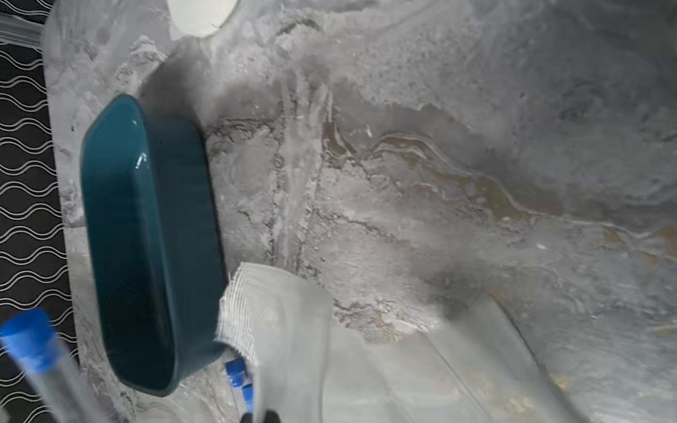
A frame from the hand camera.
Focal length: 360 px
In this image, the depth of the crumpled white tissue seen at column 379, row 389 is roughly 23 cm.
Point column 630, row 421 appears at a camera distance of 17 cm.
Point column 558, row 399 is at a depth of 18 cm.
The straight-line distance between point column 309, row 149 and the crumpled white tissue seen at column 379, row 389 is 15 cm.
Of point column 309, row 149 and point column 129, row 336, the one farther from the camera is point column 129, row 336.
Measured from the camera, point column 182, row 389 is 37 cm away.
The depth at point column 491, row 321 is 19 cm.
The camera sees point column 347, row 89 at a depth of 23 cm.
